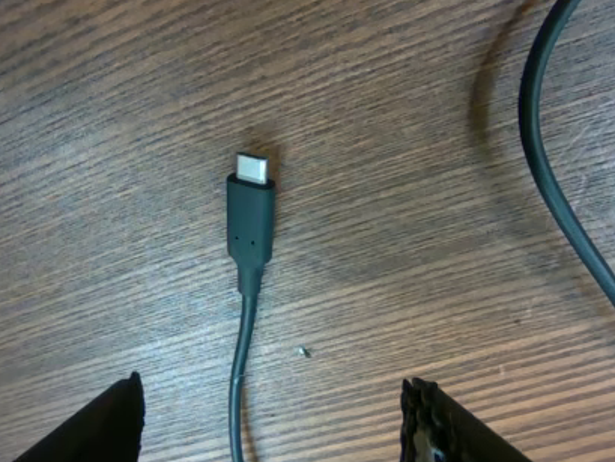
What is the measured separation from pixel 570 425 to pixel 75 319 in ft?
0.525

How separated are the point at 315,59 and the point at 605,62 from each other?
2.45 inches

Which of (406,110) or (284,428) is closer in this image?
(406,110)

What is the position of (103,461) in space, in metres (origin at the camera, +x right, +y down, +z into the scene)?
(-0.031, 0.035, 0.073)

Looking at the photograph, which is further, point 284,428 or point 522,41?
point 284,428

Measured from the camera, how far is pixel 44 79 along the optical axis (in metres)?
0.112

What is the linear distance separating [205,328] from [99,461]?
0.075 meters

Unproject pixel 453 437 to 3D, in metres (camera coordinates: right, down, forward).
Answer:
(0.021, 0.030, 0.074)

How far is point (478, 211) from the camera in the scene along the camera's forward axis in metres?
0.125

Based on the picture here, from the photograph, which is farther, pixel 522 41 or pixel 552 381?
pixel 552 381

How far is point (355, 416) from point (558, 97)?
11.1cm

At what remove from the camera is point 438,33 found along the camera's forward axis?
0.346ft

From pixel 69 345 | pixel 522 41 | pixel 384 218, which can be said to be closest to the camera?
pixel 522 41

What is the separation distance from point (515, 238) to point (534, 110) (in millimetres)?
38

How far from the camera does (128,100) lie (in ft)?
0.372

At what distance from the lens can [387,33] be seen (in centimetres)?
10.6

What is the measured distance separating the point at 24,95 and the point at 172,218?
0.153 ft

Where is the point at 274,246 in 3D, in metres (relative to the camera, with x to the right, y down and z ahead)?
(-0.009, 0.004, 0.132)

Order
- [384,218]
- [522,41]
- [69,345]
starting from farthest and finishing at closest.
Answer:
1. [69,345]
2. [384,218]
3. [522,41]

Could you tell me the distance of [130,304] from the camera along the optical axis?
14.3cm

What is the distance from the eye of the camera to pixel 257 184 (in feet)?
0.396

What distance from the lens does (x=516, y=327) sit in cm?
14.3

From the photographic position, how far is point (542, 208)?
0.125m
